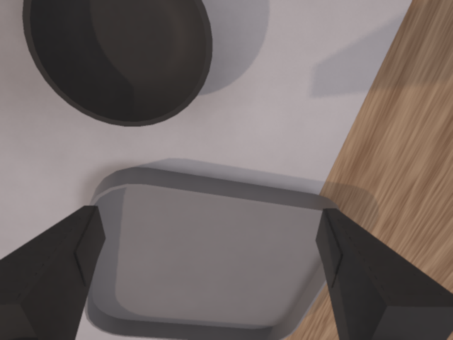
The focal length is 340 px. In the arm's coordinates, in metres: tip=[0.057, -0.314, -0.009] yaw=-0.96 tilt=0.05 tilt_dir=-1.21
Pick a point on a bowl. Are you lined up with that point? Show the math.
Bowl: at (121, 55)
Spot straight below the gripper: (207, 131)
Error right in the picture ≈ -0.043 m
Error up in the picture ≈ 0.046 m
Picture right, in the arm's axes = (cos(yaw), sin(yaw)) = (cos(-0.96), sin(-0.96)) = (0.574, -0.819)
Picture up, in the arm's axes = (-sin(yaw), cos(yaw)) = (0.819, 0.574)
Move = error right * picture right + error up * picture up = -0.043 * (0.574, -0.819) + 0.046 * (0.819, 0.574) = (0.013, 0.062) m
Goal = tip + move = (0.057, -0.314) + (0.013, 0.062) = (0.070, -0.252) m
Distance to move = sqrt(0.013^2 + 0.062^2) = 0.063 m
Lined up (within 0.02 m)? 0.063 >= 0.02, so no
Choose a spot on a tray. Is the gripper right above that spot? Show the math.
Tray: at (204, 258)
Spot straight below the gripper: (207, 131)
Error right in the picture ≈ -0.004 m
Error up in the picture ≈ -0.110 m
Picture right, in the arm's axes = (cos(yaw), sin(yaw)) = (cos(-0.96), sin(-0.96)) = (0.574, -0.819)
Picture up, in the arm's axes = (-sin(yaw), cos(yaw)) = (0.819, 0.574)
Move = error right * picture right + error up * picture up = -0.004 * (0.574, -0.819) + (-0.110) * (0.819, 0.574) = (-0.092, -0.060) m
Goal = tip + move = (0.057, -0.314) + (-0.092, -0.060) = (-0.035, -0.374) m
Distance to move = sqrt((-0.092)^2 + (-0.060)^2) = 0.110 m
Lined up (within 0.02 m)? 0.110 >= 0.02, so no
